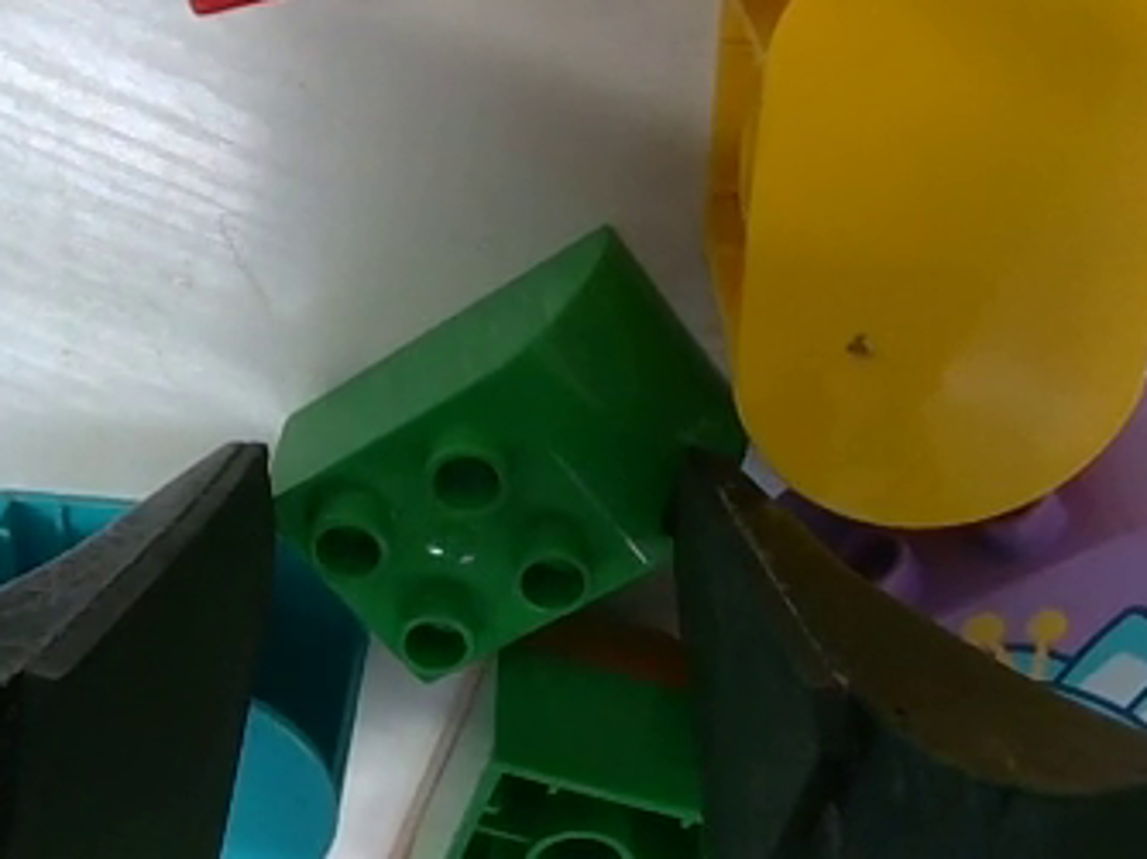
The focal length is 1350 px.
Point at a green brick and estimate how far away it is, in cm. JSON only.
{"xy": [479, 486], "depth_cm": 14.3}
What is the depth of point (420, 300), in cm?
15.7
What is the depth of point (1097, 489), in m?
0.140
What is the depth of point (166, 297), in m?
0.157
